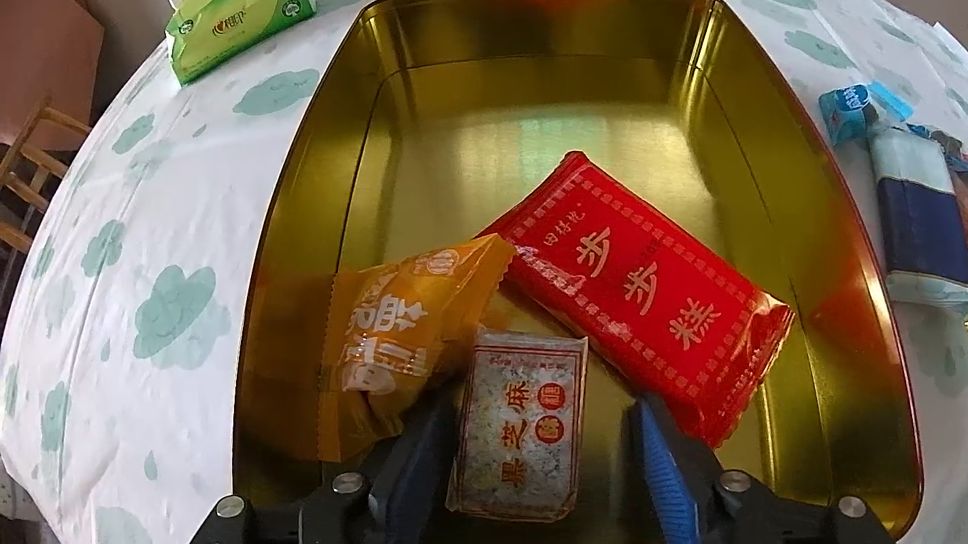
Could a parallel gripper set to 6cm close around the small sesame bar packet at [520, 423]? Write 1 for yes and 0 for no. 1
Not the pixel distance, the real one: how far is the red packet at [647, 287] from the green tissue pack at [238, 9], in cm? Tell me briefly. Roughly 35.1cm in a straight line.
Estimate the real-world distance between the gold tin at [837, 212] and the orange packet at [402, 328]. Answer in cm. Tell me briefly. That's roughly 13.6cm.
